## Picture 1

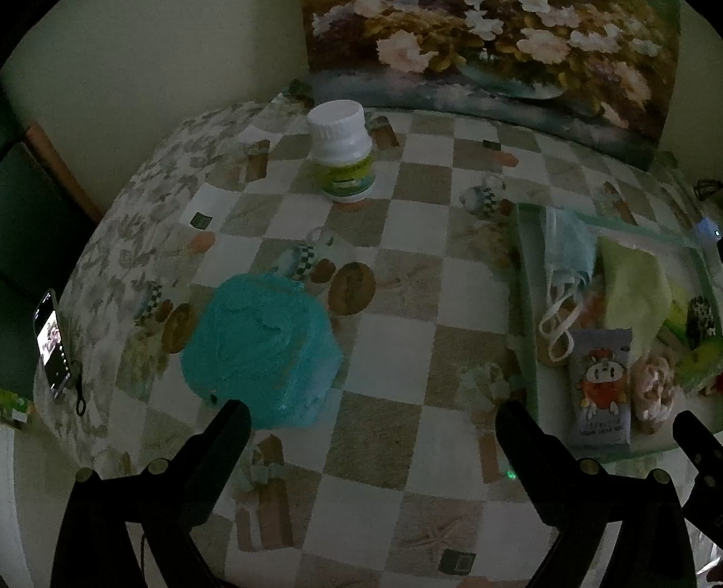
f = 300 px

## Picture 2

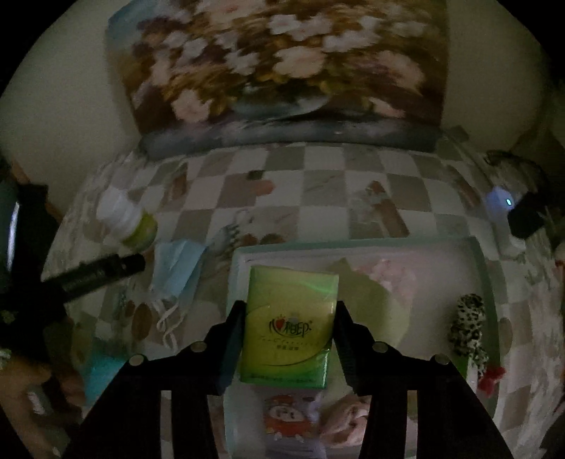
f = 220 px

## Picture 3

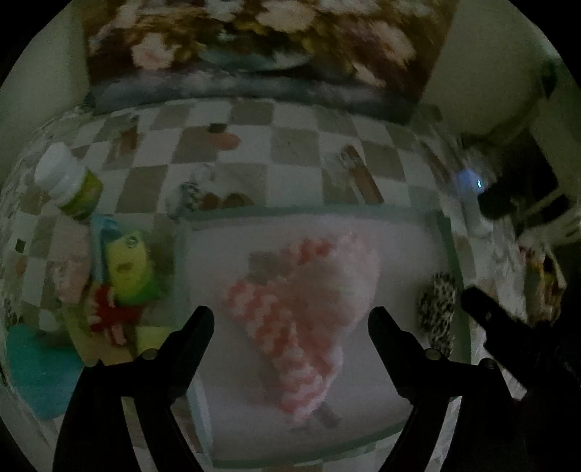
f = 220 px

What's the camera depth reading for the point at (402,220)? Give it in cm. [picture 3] around 23.4 centimetres
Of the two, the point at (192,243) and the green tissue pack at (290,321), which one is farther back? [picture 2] the point at (192,243)
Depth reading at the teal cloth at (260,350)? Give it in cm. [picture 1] around 14.6 centimetres
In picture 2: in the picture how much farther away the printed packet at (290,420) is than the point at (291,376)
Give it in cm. around 4.1 centimetres
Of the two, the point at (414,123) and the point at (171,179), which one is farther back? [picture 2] the point at (171,179)
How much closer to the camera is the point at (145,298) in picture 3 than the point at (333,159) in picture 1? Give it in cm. 9.1 centimetres
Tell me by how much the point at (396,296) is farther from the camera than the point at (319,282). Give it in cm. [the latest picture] around 6.0 centimetres
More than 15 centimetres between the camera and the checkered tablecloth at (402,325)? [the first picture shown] yes
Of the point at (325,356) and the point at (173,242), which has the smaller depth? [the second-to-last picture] the point at (325,356)
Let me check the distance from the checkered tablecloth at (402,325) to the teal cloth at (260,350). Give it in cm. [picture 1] around 12.2 centimetres
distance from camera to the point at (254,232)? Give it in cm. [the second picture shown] around 26.5 centimetres
